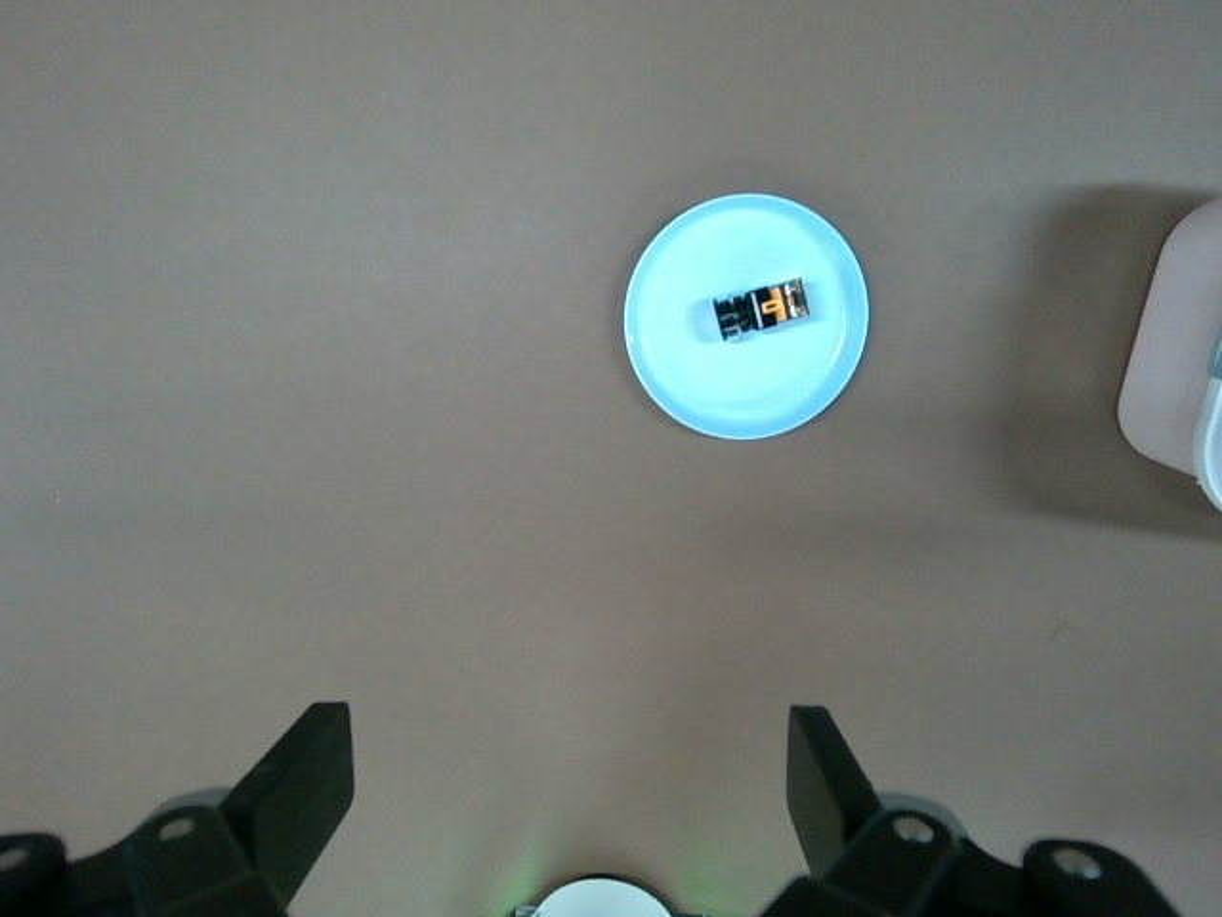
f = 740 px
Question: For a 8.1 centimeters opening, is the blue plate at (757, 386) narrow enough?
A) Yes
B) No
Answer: B)

